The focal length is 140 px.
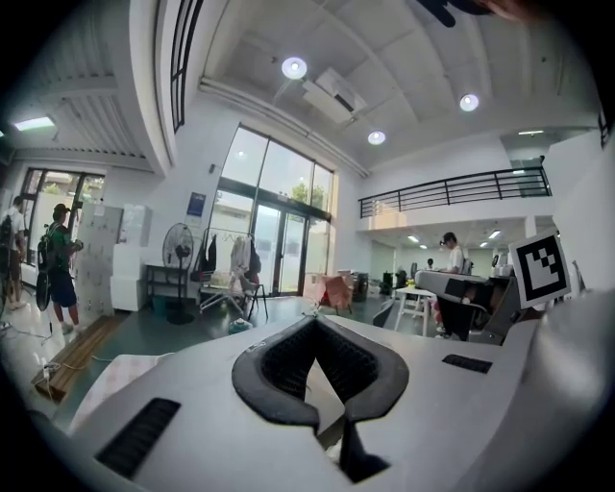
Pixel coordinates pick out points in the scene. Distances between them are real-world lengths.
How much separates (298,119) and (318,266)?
491.4 cm

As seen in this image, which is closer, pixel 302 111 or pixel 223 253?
pixel 223 253

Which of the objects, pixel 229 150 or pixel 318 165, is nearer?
pixel 229 150

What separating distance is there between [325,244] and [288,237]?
1.492 metres

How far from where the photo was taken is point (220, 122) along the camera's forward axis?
104.18 inches

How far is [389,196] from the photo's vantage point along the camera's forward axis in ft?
16.440

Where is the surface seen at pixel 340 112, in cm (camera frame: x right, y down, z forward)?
(80.6, -387.6, 335.2)

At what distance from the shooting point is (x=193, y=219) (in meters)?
2.454

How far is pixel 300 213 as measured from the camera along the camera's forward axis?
4.548 metres

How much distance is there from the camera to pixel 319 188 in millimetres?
5094

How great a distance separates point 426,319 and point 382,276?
4620 millimetres

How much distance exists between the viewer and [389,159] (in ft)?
16.359

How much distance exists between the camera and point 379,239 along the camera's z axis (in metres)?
6.421

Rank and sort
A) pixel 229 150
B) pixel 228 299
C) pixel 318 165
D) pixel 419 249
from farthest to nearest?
1. pixel 419 249
2. pixel 318 165
3. pixel 229 150
4. pixel 228 299

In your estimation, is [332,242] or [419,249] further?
[419,249]

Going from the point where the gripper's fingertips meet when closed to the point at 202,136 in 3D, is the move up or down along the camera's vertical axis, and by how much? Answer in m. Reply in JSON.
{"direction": "up", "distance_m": 2.563}

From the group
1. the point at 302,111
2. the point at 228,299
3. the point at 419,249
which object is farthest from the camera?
the point at 419,249

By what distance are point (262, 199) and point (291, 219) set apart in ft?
3.504

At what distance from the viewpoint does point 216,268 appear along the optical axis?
2.838 meters

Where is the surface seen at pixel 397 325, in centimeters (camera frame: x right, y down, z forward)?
(175.8, 167.3, 257.2)

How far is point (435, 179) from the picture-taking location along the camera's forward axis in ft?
12.536

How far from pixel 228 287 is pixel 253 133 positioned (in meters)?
4.184

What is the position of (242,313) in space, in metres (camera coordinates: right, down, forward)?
(-1.245, 1.216, 2.298)

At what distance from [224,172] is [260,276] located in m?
2.789

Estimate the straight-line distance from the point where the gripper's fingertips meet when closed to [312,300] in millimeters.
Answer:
4136

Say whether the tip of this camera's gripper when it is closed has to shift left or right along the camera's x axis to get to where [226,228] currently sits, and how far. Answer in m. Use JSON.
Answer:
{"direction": "left", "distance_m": 2.029}

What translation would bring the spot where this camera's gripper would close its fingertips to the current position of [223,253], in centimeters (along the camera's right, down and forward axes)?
(-201.6, 12.5, 285.7)
